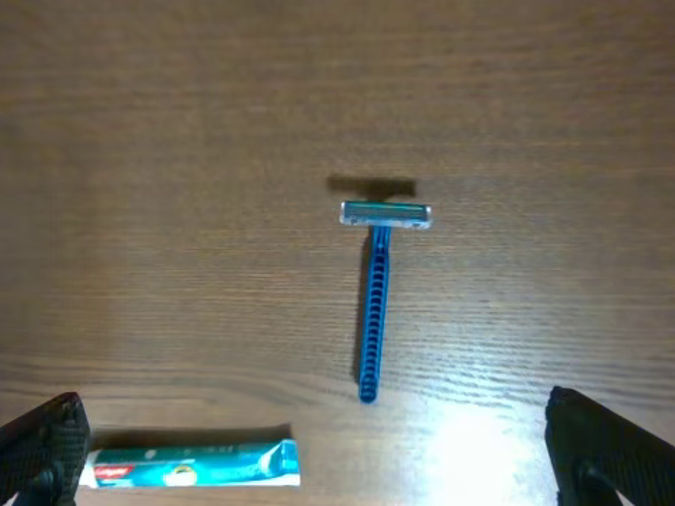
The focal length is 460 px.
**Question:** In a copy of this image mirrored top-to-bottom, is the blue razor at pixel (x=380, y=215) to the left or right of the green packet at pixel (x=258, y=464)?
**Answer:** right

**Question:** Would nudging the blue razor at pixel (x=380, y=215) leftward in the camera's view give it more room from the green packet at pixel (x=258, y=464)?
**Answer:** no

